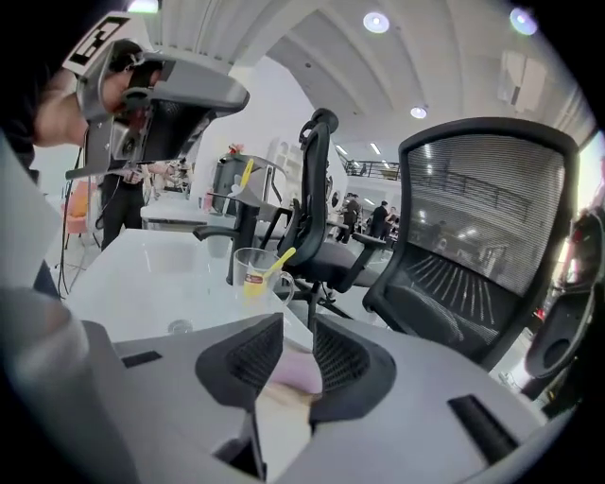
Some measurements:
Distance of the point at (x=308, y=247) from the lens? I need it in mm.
573 millimetres.

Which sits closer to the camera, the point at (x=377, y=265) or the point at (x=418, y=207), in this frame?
The point at (x=418, y=207).

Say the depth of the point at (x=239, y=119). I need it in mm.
1425 millimetres.

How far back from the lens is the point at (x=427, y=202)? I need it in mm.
313 millimetres.

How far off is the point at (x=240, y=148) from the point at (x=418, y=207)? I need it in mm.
1480 millimetres.

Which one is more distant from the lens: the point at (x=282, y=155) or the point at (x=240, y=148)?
The point at (x=282, y=155).

